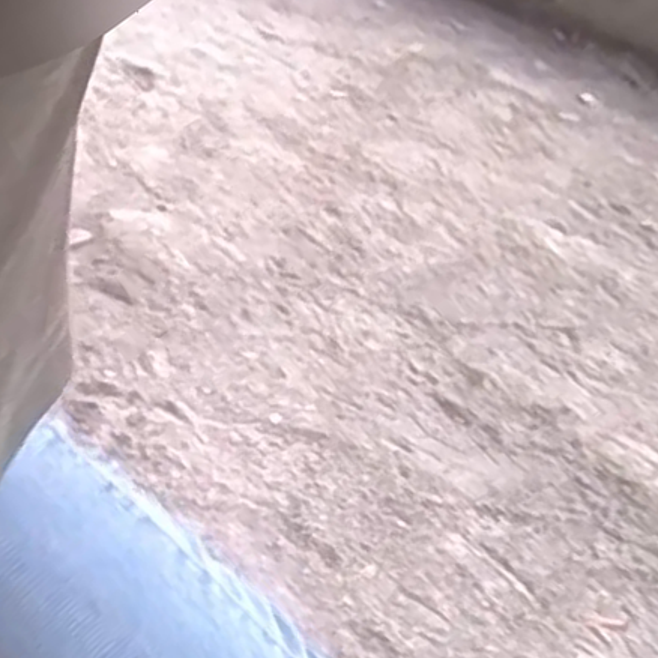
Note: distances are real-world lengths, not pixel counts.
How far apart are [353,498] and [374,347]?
21.9 cm

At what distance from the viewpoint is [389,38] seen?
1598mm

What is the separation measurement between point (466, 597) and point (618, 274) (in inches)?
20.05

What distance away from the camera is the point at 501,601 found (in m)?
0.791

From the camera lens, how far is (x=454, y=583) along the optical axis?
79.4 centimetres

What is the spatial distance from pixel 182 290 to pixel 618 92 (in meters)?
0.803

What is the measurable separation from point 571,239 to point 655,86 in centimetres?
47.3

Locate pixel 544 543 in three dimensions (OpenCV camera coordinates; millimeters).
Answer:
(180, 181, 841)

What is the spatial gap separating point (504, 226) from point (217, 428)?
503 mm

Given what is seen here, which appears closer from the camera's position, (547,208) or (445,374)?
(445,374)

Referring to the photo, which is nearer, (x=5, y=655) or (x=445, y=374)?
(x=5, y=655)

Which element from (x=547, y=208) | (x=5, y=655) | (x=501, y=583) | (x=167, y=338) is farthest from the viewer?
(x=547, y=208)

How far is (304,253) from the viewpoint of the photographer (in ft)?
3.764

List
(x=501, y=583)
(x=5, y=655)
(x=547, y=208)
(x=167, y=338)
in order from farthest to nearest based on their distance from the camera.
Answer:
(x=547, y=208) > (x=167, y=338) > (x=501, y=583) > (x=5, y=655)

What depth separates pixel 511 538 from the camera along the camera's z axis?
843 millimetres

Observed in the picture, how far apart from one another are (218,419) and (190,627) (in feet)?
1.994

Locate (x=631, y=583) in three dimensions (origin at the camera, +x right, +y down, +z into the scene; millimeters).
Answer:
(245, 208, 815)

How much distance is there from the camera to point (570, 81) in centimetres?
154.0

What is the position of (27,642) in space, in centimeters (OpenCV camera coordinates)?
(-8.8, 9.1, 28.0)

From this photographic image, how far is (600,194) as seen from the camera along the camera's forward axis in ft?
4.284

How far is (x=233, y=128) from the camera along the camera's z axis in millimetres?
1348

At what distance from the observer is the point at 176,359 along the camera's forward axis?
949 millimetres
